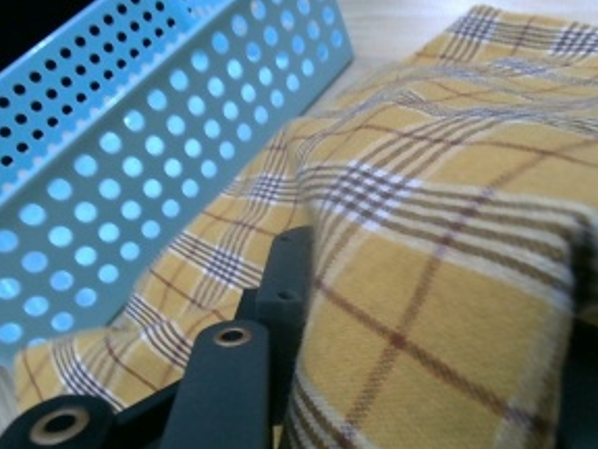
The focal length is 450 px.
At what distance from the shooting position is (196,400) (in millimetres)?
64

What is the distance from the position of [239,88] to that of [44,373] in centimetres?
16.8

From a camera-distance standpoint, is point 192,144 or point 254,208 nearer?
point 254,208

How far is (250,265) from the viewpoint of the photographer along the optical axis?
0.458 ft

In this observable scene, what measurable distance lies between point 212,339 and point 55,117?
0.360 m

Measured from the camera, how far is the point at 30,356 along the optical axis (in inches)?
6.43

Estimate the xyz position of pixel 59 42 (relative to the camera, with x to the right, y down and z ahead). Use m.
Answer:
(-0.187, -0.142, 0.361)

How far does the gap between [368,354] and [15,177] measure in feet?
1.256

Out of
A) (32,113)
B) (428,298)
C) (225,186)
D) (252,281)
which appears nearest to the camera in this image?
(428,298)

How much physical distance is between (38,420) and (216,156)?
20.3cm

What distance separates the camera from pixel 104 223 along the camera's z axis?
0.729 ft

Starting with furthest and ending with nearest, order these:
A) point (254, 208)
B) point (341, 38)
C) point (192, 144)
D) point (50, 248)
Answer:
point (341, 38) → point (192, 144) → point (50, 248) → point (254, 208)

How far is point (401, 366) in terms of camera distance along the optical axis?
0.059 m

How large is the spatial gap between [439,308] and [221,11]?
211 millimetres

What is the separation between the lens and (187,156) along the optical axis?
0.242 m

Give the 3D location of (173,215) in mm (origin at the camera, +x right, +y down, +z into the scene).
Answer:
(-67, -5, 246)

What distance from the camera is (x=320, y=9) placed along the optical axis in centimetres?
27.5

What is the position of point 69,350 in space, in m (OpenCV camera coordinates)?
(-0.077, 0.042, 0.154)

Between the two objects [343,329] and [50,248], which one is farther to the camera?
[50,248]

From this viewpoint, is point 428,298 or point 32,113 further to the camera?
point 32,113

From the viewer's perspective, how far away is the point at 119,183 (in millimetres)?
221

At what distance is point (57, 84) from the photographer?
367 mm
